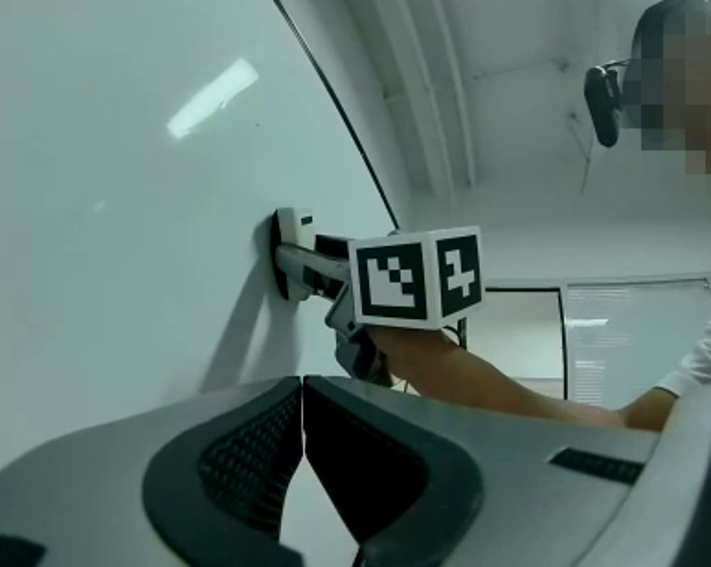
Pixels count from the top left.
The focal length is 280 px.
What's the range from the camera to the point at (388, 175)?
about 2071 millimetres
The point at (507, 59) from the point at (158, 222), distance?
about 2522 millimetres
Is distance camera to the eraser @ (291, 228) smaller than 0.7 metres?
yes
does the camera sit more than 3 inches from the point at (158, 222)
yes
